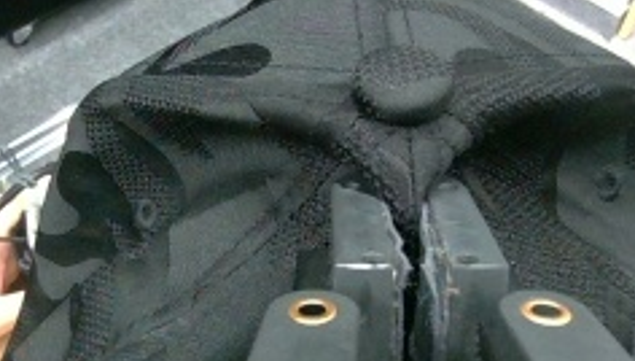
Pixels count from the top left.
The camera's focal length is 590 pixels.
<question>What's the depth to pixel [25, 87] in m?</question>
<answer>Around 1.496 m.</answer>
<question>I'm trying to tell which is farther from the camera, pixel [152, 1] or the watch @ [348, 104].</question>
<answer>I can't see the watch here.</answer>
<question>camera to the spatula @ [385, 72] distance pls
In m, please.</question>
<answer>I can't answer that: there isn't a spatula in the photo.</answer>
